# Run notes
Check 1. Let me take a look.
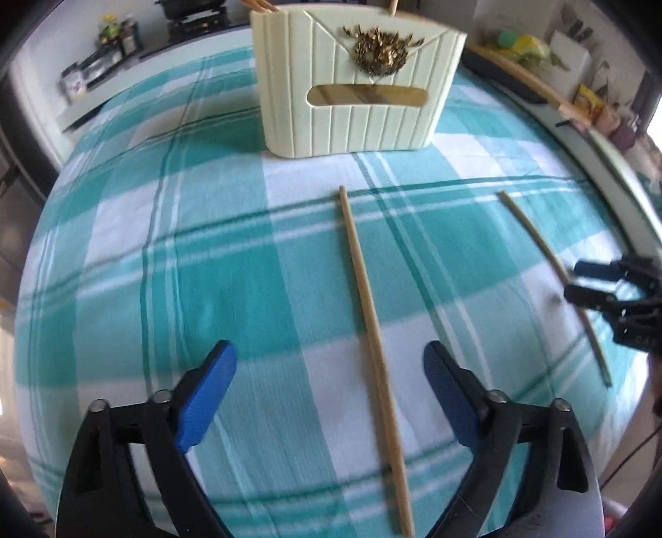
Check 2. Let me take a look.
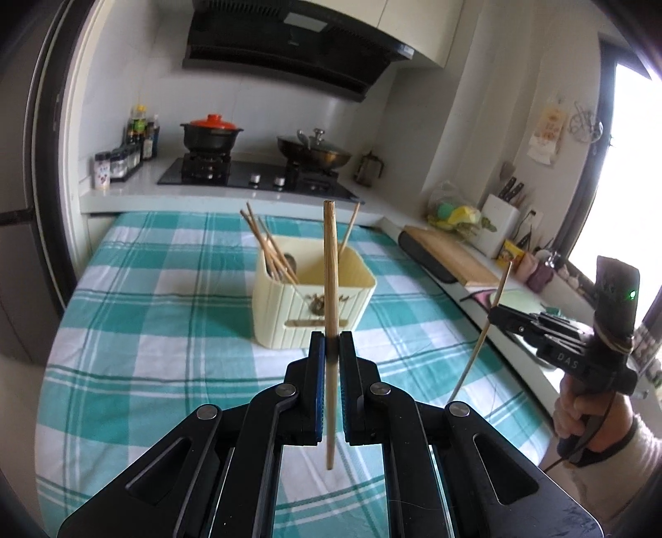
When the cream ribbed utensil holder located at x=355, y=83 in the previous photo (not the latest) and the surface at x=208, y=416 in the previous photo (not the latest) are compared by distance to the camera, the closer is the surface at x=208, y=416 in the previous photo (not the latest).
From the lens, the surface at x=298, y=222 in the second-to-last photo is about 6.6 in away.
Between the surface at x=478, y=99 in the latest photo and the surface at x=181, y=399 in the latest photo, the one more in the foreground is the surface at x=181, y=399 in the latest photo.
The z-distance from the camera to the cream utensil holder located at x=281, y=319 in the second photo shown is 13.1 in.
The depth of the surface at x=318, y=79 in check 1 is 5.2 in.
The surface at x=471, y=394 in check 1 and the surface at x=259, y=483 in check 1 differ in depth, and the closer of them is the surface at x=471, y=394 in check 1.
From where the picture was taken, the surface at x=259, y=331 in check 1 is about 5.3 in away.
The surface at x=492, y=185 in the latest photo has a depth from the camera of 35.7 in.
